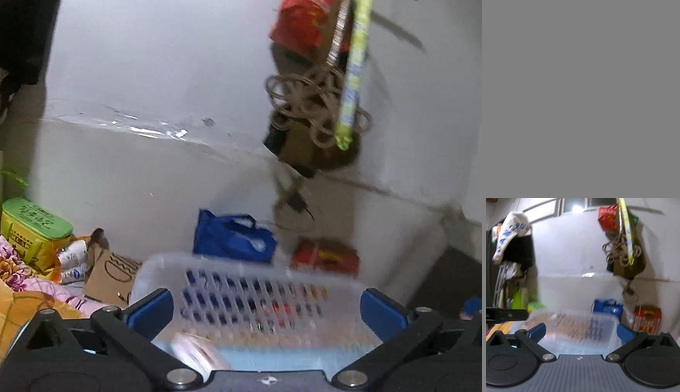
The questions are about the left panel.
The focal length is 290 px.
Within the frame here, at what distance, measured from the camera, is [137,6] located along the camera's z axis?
2.612 feet

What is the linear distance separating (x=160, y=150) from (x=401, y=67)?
3.131ft

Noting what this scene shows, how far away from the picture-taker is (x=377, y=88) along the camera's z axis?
942mm

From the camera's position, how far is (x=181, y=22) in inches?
32.64

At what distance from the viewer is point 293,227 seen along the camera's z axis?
100.1 centimetres

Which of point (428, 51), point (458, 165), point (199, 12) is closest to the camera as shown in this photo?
point (199, 12)

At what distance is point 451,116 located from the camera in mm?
993

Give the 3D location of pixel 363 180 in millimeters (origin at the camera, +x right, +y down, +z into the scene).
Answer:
(454, -64, 1004)

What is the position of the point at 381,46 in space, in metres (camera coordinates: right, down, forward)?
(0.518, -0.592, 0.909)

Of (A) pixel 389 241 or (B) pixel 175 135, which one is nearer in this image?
(B) pixel 175 135

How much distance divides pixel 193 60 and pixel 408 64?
0.828 meters

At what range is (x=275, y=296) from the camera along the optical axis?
34.0 cm

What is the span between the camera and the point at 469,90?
976 millimetres

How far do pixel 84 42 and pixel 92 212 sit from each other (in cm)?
60.7

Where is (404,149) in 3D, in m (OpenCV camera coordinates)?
(0.634, -0.198, 0.999)

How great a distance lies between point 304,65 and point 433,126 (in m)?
0.624

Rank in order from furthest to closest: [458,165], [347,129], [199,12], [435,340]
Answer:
[458,165], [199,12], [347,129], [435,340]

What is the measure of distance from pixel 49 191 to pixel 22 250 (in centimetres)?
23.9

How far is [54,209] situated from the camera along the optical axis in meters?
0.890

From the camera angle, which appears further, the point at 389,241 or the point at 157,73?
the point at 389,241

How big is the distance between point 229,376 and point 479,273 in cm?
127.0

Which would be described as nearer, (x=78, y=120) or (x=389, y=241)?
(x=78, y=120)

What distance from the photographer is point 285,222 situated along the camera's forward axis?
39.11 inches
